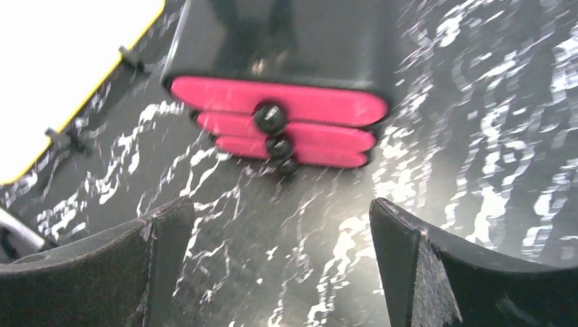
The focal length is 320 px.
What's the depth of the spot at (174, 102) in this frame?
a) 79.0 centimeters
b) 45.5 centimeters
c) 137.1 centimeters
b)
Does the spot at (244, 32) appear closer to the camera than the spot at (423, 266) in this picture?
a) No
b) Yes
a)
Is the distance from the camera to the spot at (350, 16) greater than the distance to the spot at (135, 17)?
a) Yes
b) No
b)
